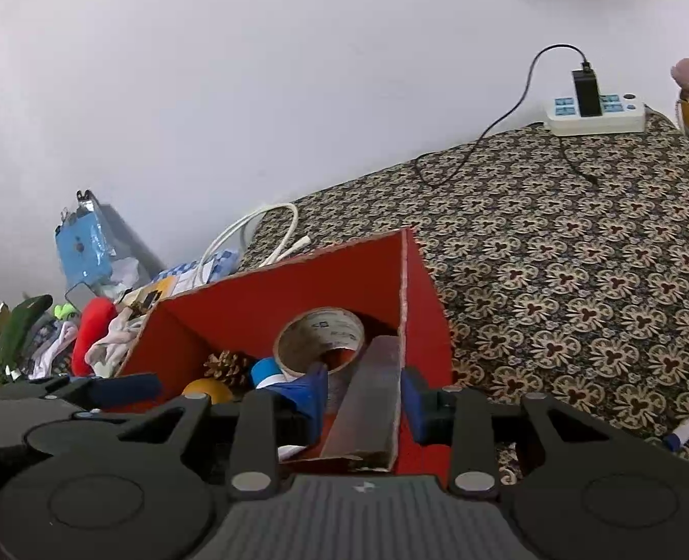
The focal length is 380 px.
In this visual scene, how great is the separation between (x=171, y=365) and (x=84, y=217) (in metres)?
0.642

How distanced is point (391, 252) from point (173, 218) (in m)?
0.676

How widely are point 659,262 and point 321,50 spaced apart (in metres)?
0.556

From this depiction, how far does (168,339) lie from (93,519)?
0.379 m

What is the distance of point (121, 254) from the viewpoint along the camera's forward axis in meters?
0.815

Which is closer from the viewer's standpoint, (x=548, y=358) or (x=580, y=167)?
(x=548, y=358)

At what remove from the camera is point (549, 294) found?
0.325m

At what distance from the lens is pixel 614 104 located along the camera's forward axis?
433mm

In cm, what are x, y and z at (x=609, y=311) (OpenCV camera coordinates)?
(23.3, 2.8, 27.8)

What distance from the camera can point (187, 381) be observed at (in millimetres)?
391

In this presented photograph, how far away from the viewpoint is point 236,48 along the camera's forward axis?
1.770 feet

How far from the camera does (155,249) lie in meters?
0.880

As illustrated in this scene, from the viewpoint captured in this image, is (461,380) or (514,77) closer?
(461,380)

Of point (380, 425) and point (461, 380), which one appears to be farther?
point (461, 380)

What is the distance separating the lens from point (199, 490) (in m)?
0.052

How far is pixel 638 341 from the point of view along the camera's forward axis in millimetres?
244

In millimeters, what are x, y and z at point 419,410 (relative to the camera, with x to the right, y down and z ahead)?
(19, 34, 95)

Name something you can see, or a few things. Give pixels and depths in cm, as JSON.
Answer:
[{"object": "case", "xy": [371, 395], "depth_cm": 27.2}]
